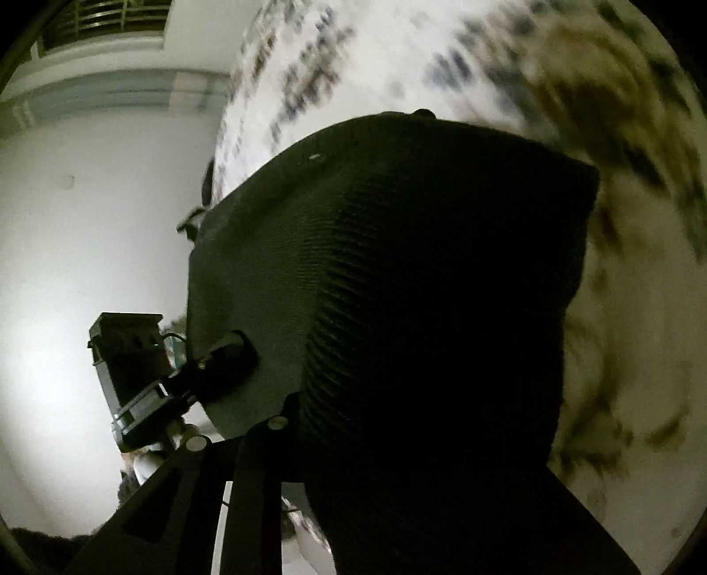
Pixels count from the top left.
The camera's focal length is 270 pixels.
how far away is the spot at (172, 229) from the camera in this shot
159.0 centimetres.
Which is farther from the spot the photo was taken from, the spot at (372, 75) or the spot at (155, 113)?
The spot at (155, 113).
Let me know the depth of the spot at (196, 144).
147.6 centimetres.
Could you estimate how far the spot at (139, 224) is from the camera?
142.3 centimetres.
